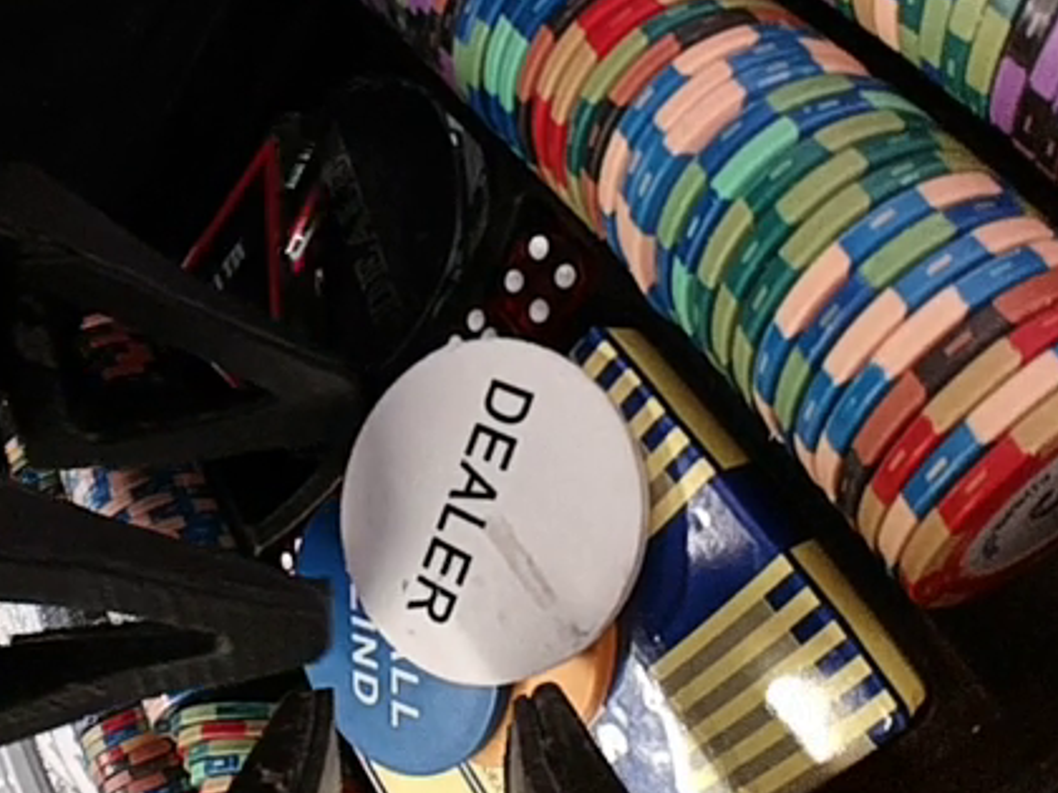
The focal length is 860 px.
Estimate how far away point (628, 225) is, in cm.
9.9
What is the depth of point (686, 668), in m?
0.10
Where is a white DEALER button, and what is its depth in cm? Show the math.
Pixel: (497, 474)
Edge pixels: (493, 341), (493, 683)
Apparent size = 683 - 341 = 342 px
Actual size: about 4.7 cm
Distance from the camera = focal length * actual size / apparent size = 860 * 4.7 / 342 = 11.8 cm
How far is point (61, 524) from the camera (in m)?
0.10
